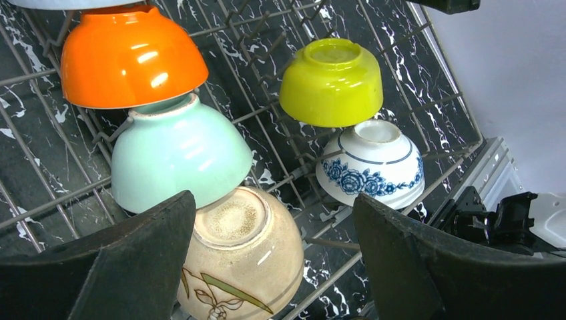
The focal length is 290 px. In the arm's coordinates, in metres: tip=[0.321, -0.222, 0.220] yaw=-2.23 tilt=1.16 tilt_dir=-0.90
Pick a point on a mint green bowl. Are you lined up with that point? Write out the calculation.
Mint green bowl: pixel (181, 150)
Going straight down, the gripper lands at: (220, 206)
Error right in the picture ≈ -0.034 m
Error up in the picture ≈ 0.039 m
Picture right, in the arm's axes = (cos(yaw), sin(yaw)) = (cos(-2.23), sin(-2.23)) = (-0.612, -0.790)
Picture up, in the arm's axes = (-sin(yaw), cos(yaw)) = (0.790, -0.612)
Move = error right × picture right + error up × picture up = -0.034 × (-0.612, -0.790) + 0.039 × (0.790, -0.612) = (0.052, 0.003) m
Goal = tip + move = (0.321, -0.222) + (0.052, 0.003) = (0.373, -0.219) m
Distance to move = √(0.052² + 0.003²) = 0.052 m
Lined up (within 0.02 m)? 0.052 ≥ 0.02, so no
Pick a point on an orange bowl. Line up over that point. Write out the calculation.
Orange bowl: pixel (132, 63)
Going straight down, the gripper lands at: (220, 206)
Error right in the picture ≈ -0.073 m
Error up in the picture ≈ 0.099 m
Picture right, in the arm's axes = (cos(yaw), sin(yaw)) = (cos(-2.23), sin(-2.23)) = (-0.612, -0.790)
Picture up, in the arm's axes = (-sin(yaw), cos(yaw)) = (0.790, -0.612)
Move = error right × picture right + error up × picture up = -0.073 × (-0.612, -0.790) + 0.099 × (0.790, -0.612) = (0.123, -0.003) m
Goal = tip + move = (0.321, -0.222) + (0.123, -0.003) = (0.444, -0.225) m
Distance to move = √(0.123² + (-0.003)²) = 0.123 m
Lined up before moving (within 0.02 m)? 0.123 ≥ 0.02, so no
